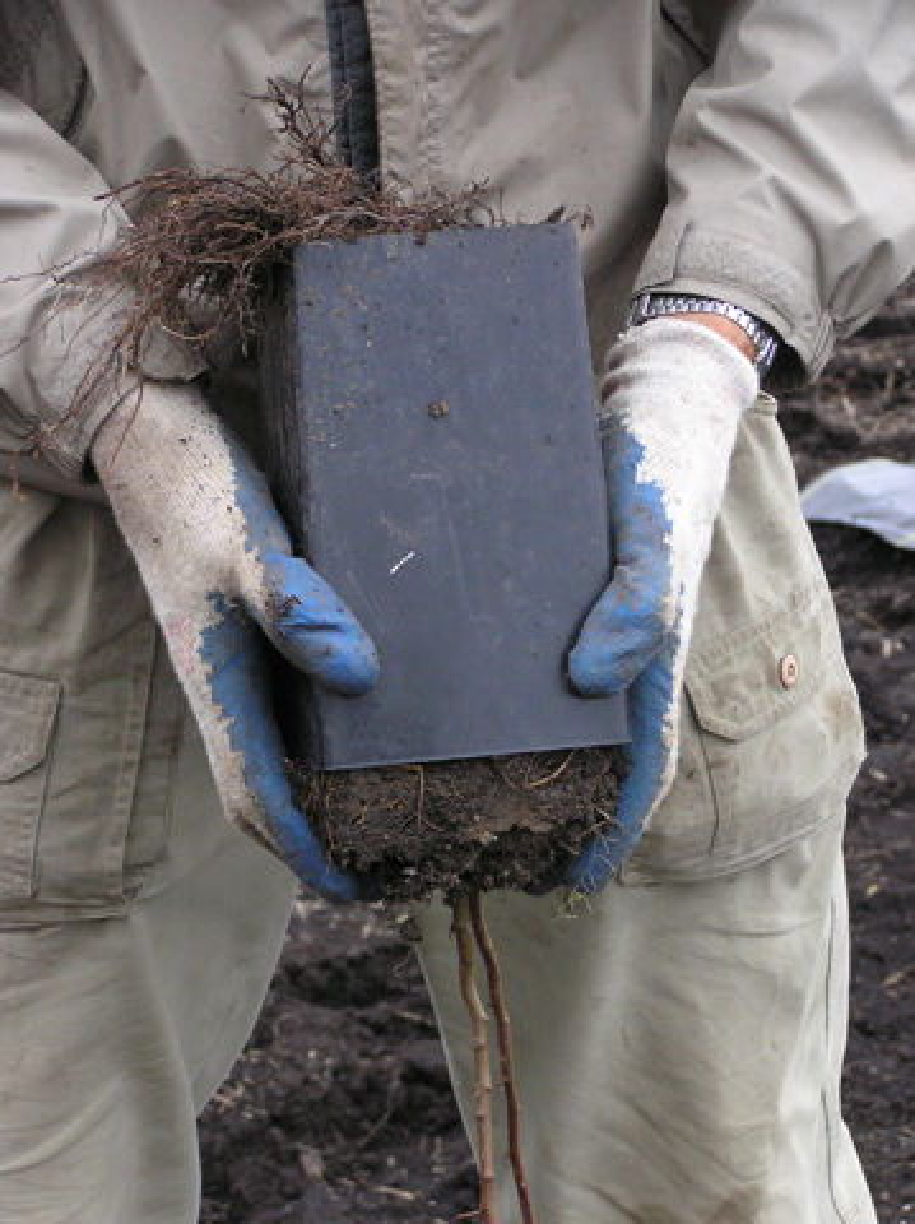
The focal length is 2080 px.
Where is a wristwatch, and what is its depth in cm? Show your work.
Pixel: (709, 307)
Endpoints: (638, 297), (778, 342)
Size in pixels = √((778 − 638)² + (342 − 297)²) = 147 px
True size ≈ 6.0 cm
Depth = focal length × true size / size in pixels = 2080 × 6.0 / 147 = 84.9 cm
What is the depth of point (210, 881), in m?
0.951
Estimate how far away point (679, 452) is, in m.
0.809
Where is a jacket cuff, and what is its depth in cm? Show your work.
Pixel: (745, 289)
Endpoints: (656, 235), (832, 348)
Size in pixels = √((832 − 656)² + (348 − 235)²) = 209 px
True size ≈ 8.4 cm
Depth = focal length × true size / size in pixels = 2080 × 8.4 / 209 = 83.6 cm
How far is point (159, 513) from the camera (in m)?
0.804
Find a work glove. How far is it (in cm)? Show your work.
Pixel: (656, 549)
Endpoints: (595, 891), (686, 325)
Size in pixels = √((686 − 595)² + (891 − 325)²) = 573 px
True size ≈ 22.2 cm
Depth = focal length × true size / size in pixels = 2080 × 22.2 / 573 = 80.6 cm
